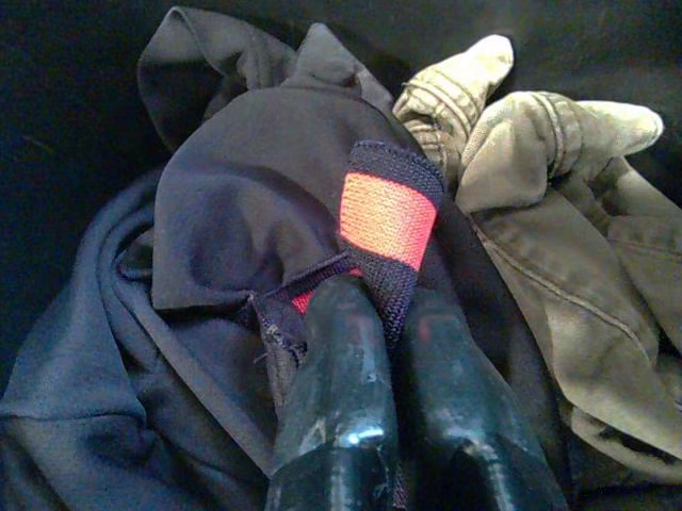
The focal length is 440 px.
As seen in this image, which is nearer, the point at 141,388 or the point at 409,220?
the point at 409,220

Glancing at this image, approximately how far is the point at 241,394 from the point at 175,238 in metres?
0.04

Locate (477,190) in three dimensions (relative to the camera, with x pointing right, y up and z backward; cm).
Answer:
(4.5, 2.2, -14.8)

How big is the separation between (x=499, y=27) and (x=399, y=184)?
12.4cm

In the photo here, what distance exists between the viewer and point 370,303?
0.07 m

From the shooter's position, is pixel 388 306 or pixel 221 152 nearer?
pixel 388 306

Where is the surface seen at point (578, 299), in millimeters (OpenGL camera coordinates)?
(66, -13, -123)

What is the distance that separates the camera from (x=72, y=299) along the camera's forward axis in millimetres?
121

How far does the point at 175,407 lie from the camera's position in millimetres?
114

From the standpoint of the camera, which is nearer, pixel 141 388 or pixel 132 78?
pixel 141 388

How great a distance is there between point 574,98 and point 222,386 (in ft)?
0.54

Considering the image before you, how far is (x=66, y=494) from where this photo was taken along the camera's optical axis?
0.310 feet

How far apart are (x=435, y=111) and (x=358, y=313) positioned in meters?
0.11

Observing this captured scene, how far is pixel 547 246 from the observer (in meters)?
0.14

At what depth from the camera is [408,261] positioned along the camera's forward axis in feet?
0.25

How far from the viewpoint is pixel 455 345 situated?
0.217ft

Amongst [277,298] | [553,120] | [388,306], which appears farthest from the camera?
[553,120]

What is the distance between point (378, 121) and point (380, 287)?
84mm

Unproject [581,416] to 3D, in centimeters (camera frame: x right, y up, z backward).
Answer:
(6.4, -4.5, -11.7)

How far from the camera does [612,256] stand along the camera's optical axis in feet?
0.44

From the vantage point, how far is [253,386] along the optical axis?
4.01 inches

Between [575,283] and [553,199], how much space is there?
3.3cm

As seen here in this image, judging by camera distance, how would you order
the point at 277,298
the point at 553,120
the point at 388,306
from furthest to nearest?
the point at 553,120 > the point at 277,298 > the point at 388,306
